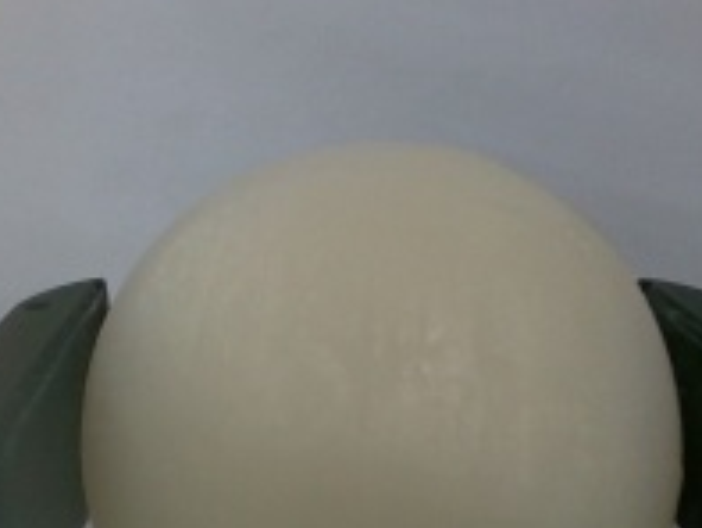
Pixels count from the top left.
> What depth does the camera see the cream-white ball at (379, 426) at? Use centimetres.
7.0
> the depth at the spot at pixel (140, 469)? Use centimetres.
7.5
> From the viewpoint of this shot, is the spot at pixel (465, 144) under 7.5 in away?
Yes
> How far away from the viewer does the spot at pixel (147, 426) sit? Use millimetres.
75
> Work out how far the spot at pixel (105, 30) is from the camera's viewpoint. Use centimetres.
17.0
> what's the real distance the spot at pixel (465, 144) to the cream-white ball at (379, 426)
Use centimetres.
9.2
